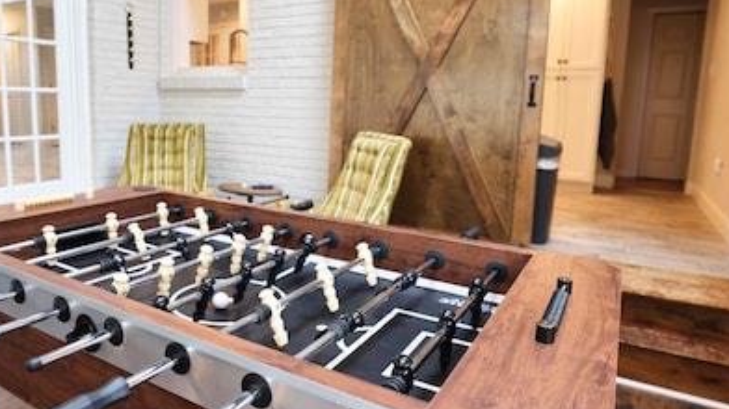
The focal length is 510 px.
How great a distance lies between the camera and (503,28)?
2.73 metres

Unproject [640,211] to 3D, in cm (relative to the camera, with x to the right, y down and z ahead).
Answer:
(222, 4, 449)

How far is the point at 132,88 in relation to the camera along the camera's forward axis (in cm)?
381

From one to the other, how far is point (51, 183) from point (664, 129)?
641 cm

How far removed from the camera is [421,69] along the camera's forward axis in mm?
2942

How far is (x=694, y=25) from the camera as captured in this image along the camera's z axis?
6106 mm

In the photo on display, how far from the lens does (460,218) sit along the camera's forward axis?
2996mm

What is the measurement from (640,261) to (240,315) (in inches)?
102

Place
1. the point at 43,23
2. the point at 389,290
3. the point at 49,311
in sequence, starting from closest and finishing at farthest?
the point at 49,311 < the point at 389,290 < the point at 43,23

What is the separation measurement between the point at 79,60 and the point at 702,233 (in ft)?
14.9

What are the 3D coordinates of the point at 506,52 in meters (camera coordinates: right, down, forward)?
(0.72, -0.79, 2.75)

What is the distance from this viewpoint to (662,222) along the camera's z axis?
13.4 feet

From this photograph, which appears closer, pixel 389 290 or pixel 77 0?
pixel 389 290

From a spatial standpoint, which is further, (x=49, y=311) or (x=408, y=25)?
(x=408, y=25)

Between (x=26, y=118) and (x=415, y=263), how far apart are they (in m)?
3.24

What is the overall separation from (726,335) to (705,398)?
29cm

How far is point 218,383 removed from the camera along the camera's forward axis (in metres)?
0.71

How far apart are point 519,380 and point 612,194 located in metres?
5.10

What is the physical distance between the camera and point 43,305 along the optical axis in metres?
0.90

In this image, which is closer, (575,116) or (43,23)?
(43,23)

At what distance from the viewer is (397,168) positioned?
2796 millimetres

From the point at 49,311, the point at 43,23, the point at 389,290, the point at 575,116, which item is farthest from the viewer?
the point at 575,116

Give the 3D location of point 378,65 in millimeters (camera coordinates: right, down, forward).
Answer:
(69, -828, 3058)
